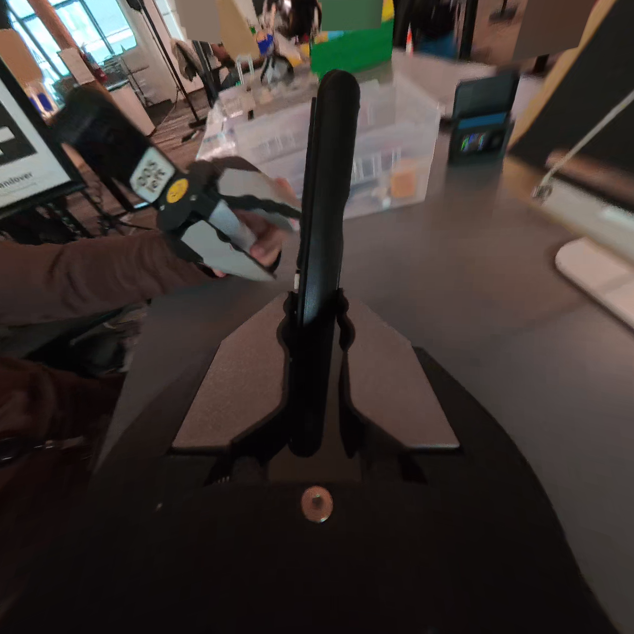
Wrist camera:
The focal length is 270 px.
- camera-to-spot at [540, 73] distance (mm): 2547
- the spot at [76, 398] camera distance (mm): 365
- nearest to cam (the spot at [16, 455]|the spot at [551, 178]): spot at [551, 178]
